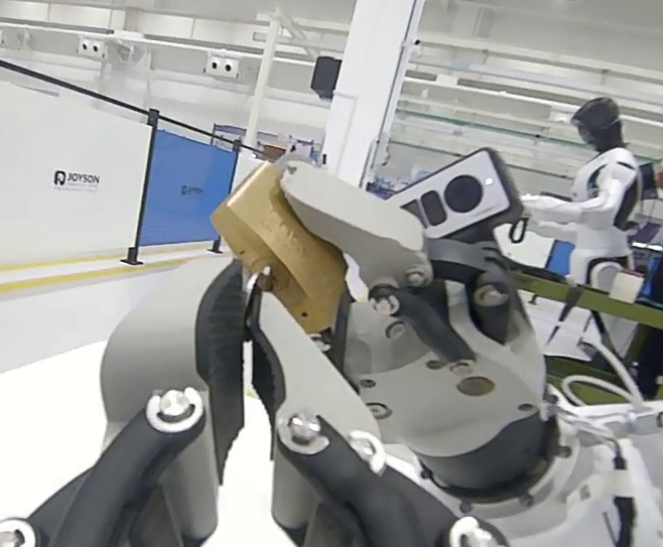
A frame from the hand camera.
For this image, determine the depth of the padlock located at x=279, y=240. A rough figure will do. 134mm.
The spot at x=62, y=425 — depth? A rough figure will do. 470mm.
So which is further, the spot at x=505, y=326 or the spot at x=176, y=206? The spot at x=176, y=206.
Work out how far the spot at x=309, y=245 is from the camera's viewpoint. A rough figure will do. 144mm.
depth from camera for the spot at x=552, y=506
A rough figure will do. 207mm.
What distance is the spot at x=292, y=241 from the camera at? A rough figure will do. 138mm.
